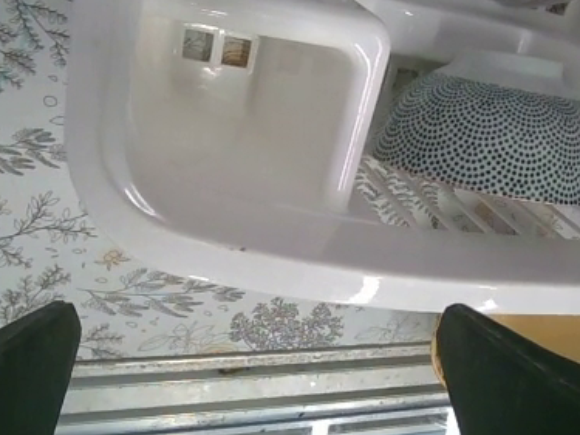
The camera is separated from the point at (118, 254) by 35 centimeters.
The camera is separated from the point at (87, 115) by 17 centimeters.
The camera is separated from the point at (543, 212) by 32 centimeters.
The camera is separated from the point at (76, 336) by 15 centimeters.
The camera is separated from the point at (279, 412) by 44 centimeters.
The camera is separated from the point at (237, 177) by 24 centimeters.
